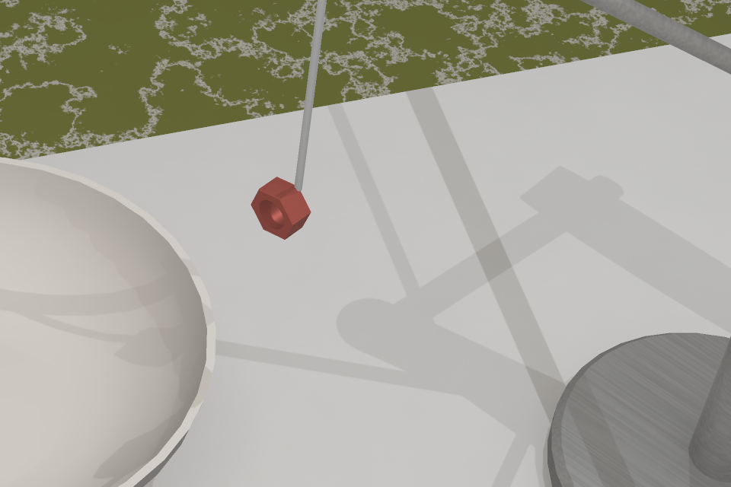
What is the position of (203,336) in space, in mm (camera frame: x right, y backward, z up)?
(-55, -638, -32)

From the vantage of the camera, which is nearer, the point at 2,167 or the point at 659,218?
the point at 2,167

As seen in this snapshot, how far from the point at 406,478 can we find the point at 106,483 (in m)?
0.108

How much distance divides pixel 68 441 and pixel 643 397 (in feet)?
0.681

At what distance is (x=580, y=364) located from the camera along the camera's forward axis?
0.708m

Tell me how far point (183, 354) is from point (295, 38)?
1200 mm

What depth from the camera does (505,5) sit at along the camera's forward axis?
1902 millimetres

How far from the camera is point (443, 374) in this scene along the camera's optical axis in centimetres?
69.6

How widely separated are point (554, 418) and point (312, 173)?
15.8cm

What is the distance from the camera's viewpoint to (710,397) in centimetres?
64.3

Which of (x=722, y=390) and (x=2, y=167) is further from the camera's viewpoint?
(x=2, y=167)

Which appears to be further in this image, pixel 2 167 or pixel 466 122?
pixel 466 122

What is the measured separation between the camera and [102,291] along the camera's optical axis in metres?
0.681

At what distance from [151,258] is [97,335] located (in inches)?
1.38

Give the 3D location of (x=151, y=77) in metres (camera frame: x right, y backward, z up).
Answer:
(-0.202, -1.760, 0.156)

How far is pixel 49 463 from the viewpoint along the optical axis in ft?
2.103

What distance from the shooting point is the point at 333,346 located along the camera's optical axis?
2.295 feet

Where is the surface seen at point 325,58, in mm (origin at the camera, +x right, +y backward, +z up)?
(-39, -1810, 180)

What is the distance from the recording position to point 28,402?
0.659 meters

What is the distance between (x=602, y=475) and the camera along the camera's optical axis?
2.143ft

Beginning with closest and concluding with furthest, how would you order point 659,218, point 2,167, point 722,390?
point 722,390, point 2,167, point 659,218

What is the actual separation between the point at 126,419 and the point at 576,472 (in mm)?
159

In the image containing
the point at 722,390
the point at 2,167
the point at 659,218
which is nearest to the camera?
the point at 722,390
